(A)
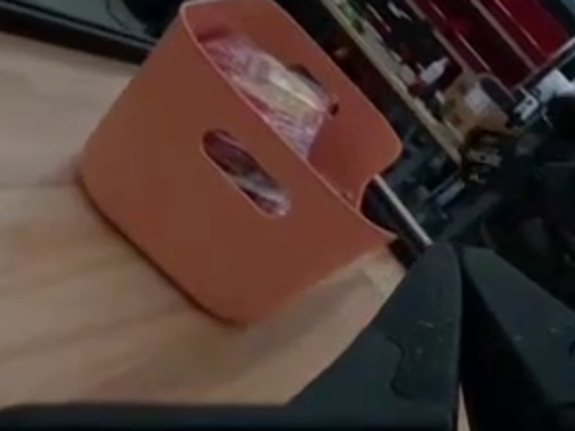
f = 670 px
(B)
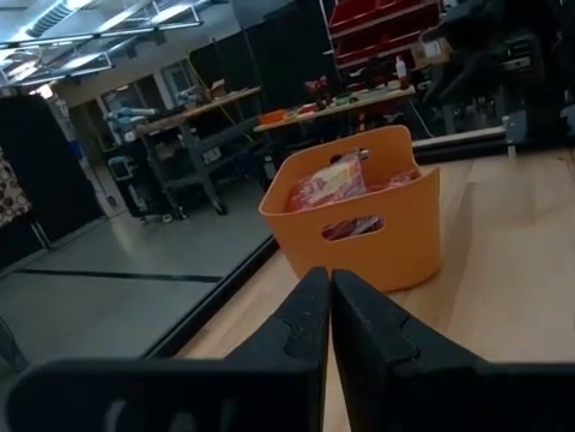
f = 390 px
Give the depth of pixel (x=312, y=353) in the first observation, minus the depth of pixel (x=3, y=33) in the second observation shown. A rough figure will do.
-460 centimetres
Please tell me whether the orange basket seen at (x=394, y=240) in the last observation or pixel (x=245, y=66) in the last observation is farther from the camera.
pixel (x=245, y=66) in the last observation
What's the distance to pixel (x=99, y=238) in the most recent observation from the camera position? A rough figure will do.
480 centimetres
